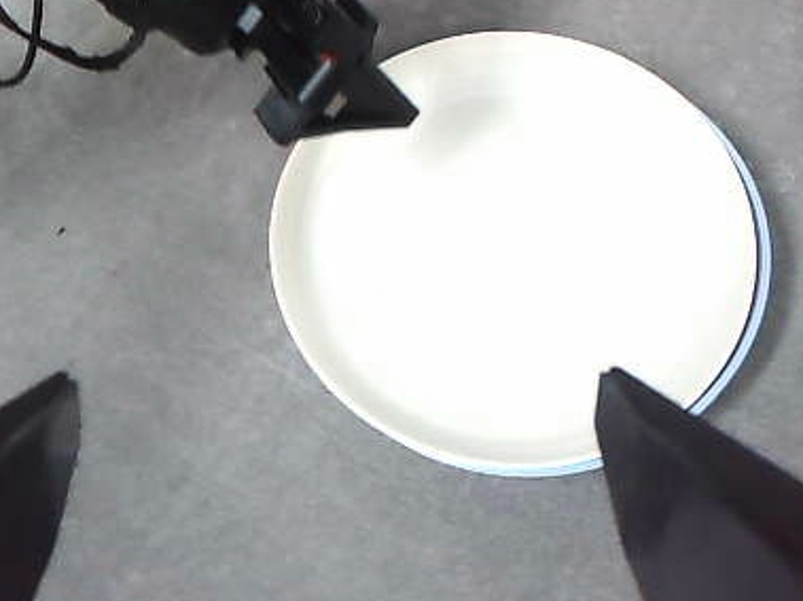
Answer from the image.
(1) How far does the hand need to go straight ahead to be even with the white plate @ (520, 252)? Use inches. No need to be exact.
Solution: Approx. 11 in.
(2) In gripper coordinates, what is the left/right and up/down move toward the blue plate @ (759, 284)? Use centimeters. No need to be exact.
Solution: Move 17 cm right and 11 cm down.
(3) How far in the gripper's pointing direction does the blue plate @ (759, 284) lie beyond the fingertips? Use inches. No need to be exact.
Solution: Approx. 10 in.
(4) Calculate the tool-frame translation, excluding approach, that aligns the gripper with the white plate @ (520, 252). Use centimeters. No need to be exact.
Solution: You'd move 8 cm right and 12 cm down.
